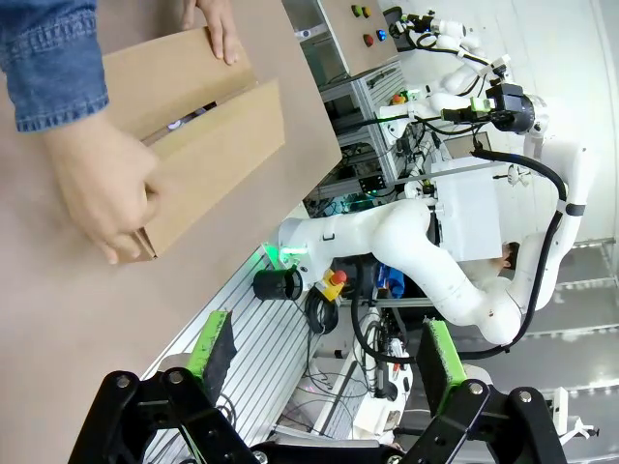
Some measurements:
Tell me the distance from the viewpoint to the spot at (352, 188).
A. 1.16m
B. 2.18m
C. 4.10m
B.

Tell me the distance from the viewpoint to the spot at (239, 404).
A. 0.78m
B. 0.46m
A.

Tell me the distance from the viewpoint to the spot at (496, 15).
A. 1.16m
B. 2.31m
B.

